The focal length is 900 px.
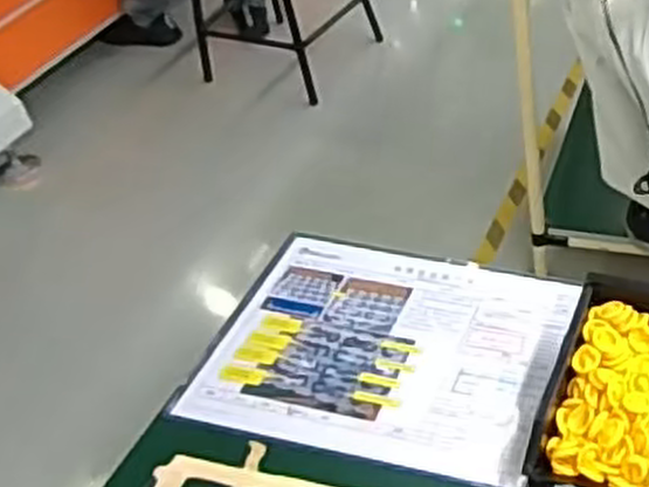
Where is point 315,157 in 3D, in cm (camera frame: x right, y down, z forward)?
(-0.7, -23.4, 253.9)

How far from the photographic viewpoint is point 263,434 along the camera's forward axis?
29.22 inches

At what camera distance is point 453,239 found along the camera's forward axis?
109.99 inches

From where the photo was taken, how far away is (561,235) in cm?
169.1

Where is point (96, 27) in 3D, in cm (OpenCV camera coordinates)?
(-57.9, -59.5, 272.7)

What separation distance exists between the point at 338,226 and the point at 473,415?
1.888 metres

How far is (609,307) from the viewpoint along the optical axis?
682 mm

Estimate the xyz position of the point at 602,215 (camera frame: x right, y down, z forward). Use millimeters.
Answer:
(619, -59, 1944)

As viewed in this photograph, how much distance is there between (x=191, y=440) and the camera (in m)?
0.757

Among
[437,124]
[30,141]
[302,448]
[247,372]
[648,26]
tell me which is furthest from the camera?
[437,124]

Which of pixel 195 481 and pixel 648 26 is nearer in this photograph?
pixel 195 481

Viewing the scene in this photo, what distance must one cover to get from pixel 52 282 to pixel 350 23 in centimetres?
97.4

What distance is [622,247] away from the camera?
5.625ft

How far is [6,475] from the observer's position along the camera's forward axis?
2.129 m

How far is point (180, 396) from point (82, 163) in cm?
177.5

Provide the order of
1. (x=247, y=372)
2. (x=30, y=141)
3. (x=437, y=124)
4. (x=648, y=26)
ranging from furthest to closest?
(x=437, y=124)
(x=30, y=141)
(x=648, y=26)
(x=247, y=372)

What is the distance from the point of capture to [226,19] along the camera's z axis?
9.091ft

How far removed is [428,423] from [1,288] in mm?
1766

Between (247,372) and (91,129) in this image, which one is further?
(91,129)

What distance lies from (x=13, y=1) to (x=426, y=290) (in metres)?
1.948

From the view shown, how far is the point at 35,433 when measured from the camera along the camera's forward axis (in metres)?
2.183

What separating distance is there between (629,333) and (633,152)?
922 mm
